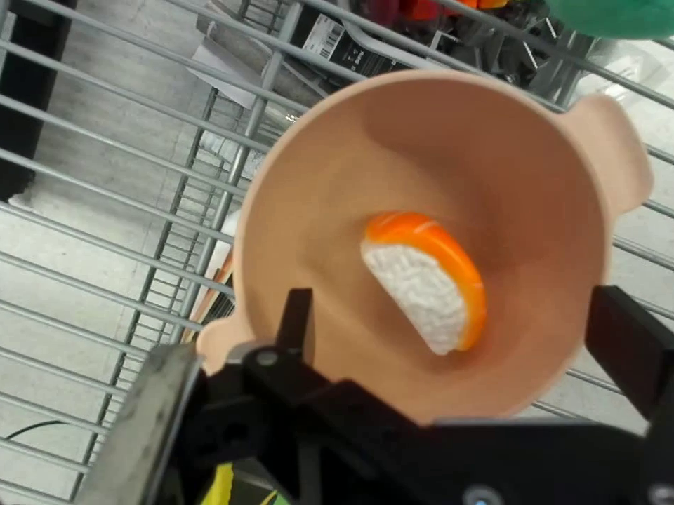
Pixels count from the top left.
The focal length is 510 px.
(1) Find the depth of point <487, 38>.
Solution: approximately 63.7 centimeters
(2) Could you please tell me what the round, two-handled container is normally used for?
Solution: Holding or serving food
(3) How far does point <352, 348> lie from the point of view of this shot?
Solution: approximately 20.0 centimeters
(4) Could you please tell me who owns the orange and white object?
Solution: I'm sorry, but the photo doesn't show who owns it.
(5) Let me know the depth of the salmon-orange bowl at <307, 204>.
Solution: approximately 18.8 centimeters
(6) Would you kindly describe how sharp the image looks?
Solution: Slightly soft, but clear enough
